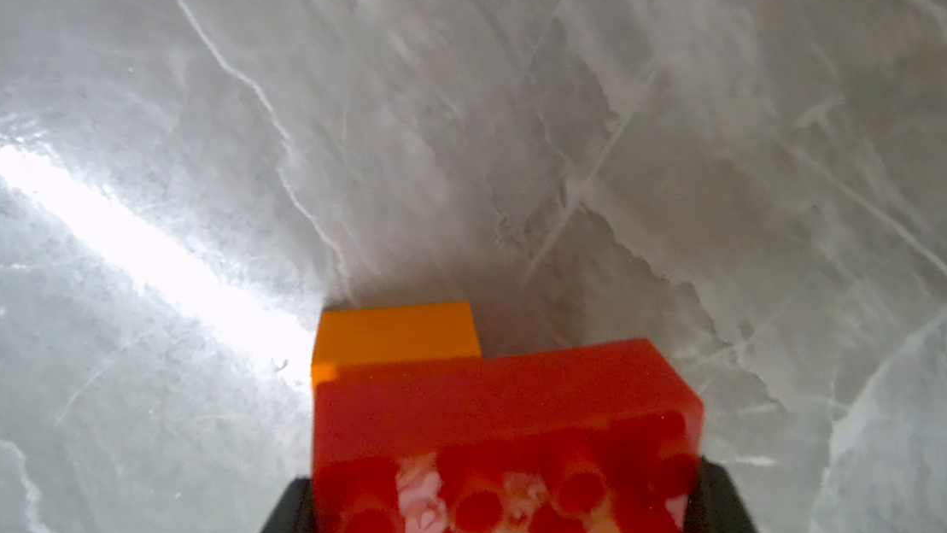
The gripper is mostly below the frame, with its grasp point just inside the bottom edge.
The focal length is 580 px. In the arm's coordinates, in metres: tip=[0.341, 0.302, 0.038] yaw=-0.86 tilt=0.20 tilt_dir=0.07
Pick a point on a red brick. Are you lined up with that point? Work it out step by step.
Red brick: at (506, 412)
Where the gripper would land: (455, 513)
Offset right in the image ≈ 0.009 m
Offset up in the image ≈ 0.016 m
Image right, in the arm's axes = (cos(yaw), sin(yaw)) = (cos(-0.86), sin(-0.86)) = (0.652, -0.758)
Image up, in the arm's axes = (-sin(yaw), cos(yaw)) = (0.758, 0.652)
Move = offset right × image right + offset up × image up = 0.009 × (0.652, -0.758) + 0.016 × (0.758, 0.652) = (0.018, 0.004) m
Goal = tip + move = (0.341, 0.302) + (0.018, 0.004) = (0.359, 0.306) m
Length of the move = √(0.018² + 0.004²) = 0.018 m
Lined up (within 0.02 m)? 0.018 < 0.02, so yes
